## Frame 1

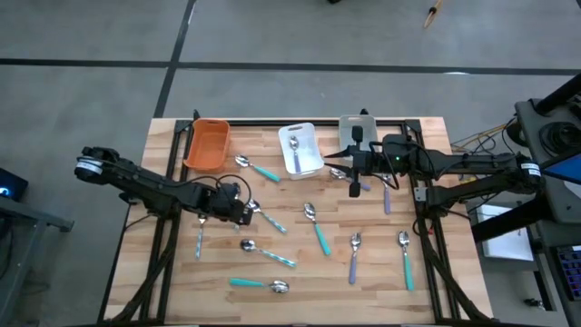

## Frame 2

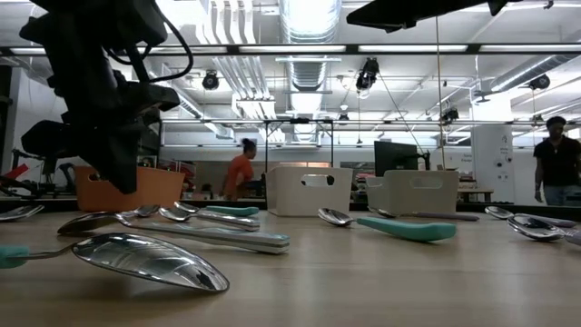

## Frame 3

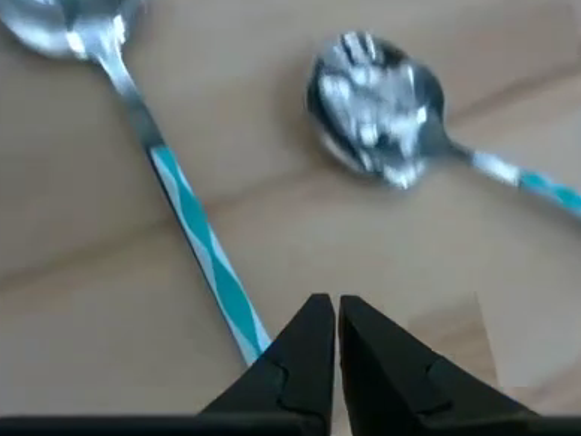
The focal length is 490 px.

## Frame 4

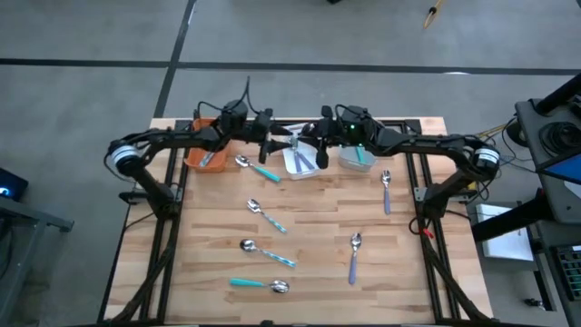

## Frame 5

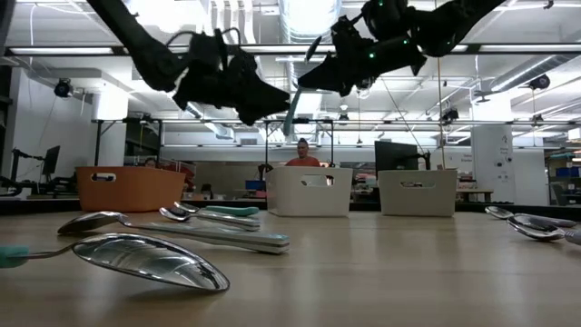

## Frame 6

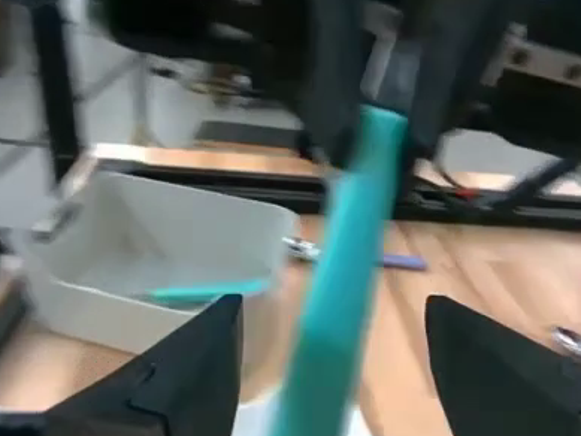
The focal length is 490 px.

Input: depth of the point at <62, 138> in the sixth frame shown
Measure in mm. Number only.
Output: 1736
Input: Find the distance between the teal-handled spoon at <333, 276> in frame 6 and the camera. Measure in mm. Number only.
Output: 111
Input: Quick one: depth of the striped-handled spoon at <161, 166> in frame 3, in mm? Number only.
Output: 121
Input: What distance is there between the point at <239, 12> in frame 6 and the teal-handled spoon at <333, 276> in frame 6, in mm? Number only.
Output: 94
